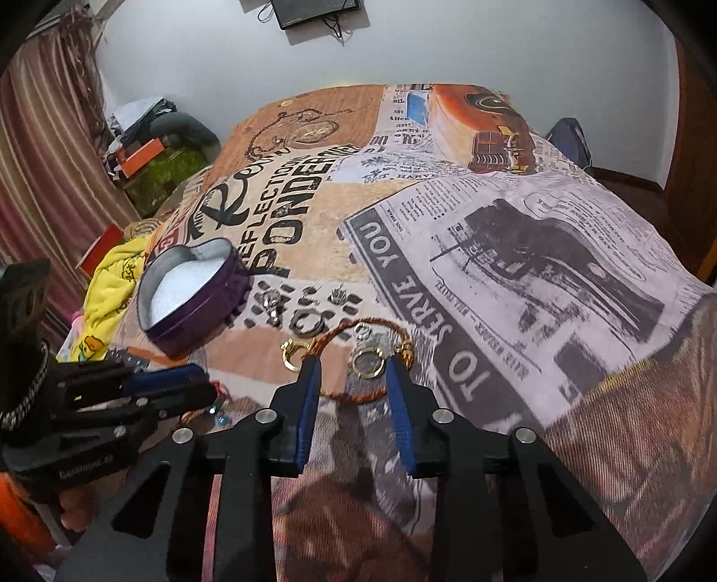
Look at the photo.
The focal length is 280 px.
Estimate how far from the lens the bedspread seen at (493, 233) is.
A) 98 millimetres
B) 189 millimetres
B
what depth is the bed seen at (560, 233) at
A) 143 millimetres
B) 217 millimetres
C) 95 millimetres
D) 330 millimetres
A
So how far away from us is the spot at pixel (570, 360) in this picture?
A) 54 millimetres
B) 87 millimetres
B
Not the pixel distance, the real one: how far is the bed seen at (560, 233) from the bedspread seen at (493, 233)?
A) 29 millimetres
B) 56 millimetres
B
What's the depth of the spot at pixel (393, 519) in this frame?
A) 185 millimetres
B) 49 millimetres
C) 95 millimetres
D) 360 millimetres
C
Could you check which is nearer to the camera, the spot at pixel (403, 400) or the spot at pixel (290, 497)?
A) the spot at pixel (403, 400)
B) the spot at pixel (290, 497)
A
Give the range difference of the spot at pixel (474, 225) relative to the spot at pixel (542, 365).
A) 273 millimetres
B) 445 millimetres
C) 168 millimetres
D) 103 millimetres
D
